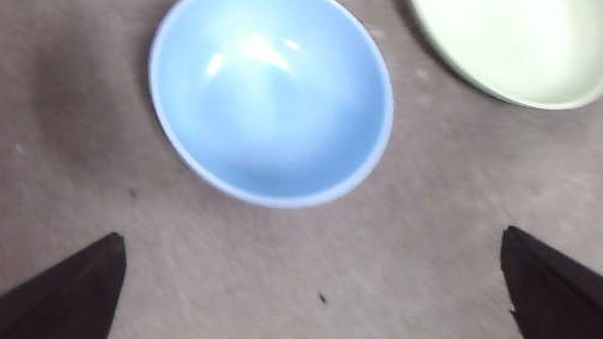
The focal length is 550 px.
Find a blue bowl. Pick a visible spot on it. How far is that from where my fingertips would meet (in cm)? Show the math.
Where the fingertips would meet: pixel (319, 245), depth ≈ 12.3 cm
Blue bowl: pixel (273, 91), depth ≈ 34.9 cm
Ahead = object depth − fingertip depth = 34.9 − 12.3 = 22.6 cm
Right of the fingertips ≈ -2.8 cm
Down from the fingertips ≈ -4.4 cm
Total distance = √(ahead² + right² + down²) = √(22.6² + (-2.8)² + (-4.4)²) = 23.2 cm
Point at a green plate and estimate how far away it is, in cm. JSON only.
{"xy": [515, 3], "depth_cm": 46.6}
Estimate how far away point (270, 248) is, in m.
0.324
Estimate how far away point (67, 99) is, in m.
0.313
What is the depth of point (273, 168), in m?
0.327
